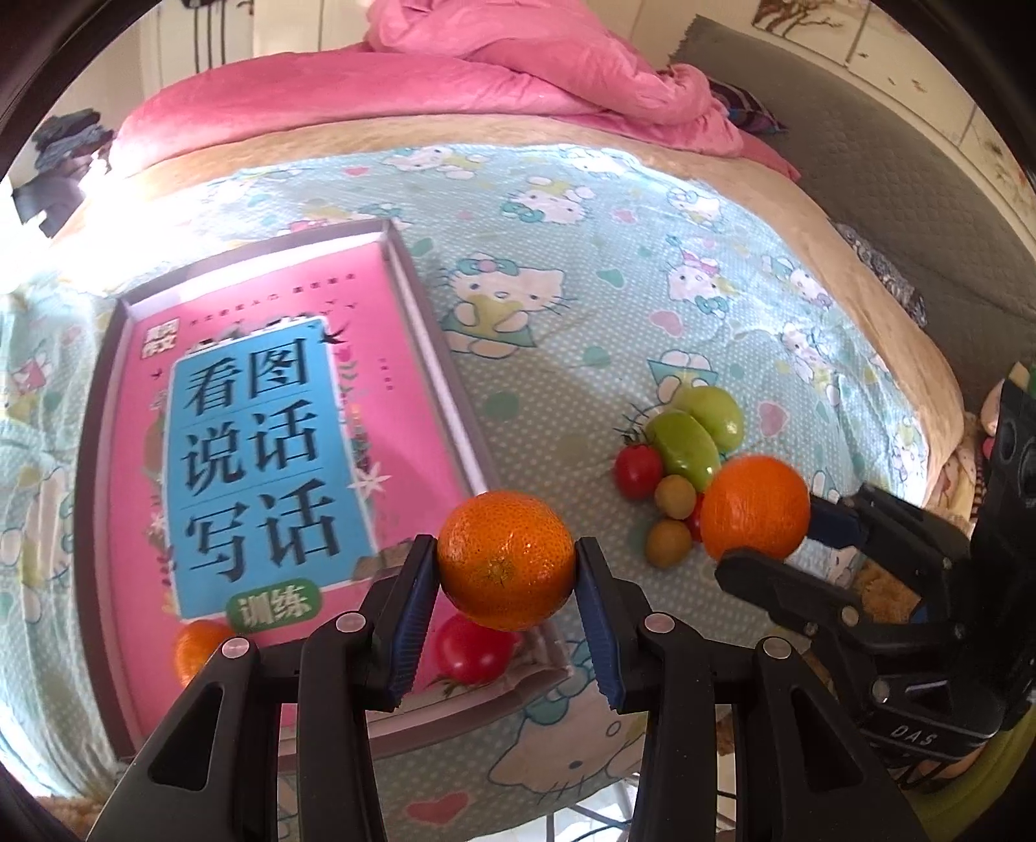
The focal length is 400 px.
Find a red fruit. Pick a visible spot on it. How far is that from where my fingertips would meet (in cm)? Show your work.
Where the fingertips would meet: at (509, 548), depth ≈ 13.1 cm
Red fruit: at (638, 469), depth ≈ 21.0 cm
Forward = object depth - fingertip depth = 21.0 - 13.1 = 7.9 cm
Right of the fingertips ≈ 7.0 cm
Down from the fingertips ≈ -2.1 cm
Total distance = sqrt(forward^2 + right^2 + down^2) = sqrt(7.9^2 + 7.0^2 + (-2.1)^2) = 10.8 cm
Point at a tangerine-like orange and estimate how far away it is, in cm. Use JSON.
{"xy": [505, 548], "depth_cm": 10.2}
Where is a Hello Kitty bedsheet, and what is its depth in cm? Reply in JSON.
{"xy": [591, 282], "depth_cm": 30.6}
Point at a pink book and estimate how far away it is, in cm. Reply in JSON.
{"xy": [278, 425], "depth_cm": 18.8}
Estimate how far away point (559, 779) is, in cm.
14.5
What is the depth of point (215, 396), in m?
0.187
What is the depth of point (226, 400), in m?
0.187
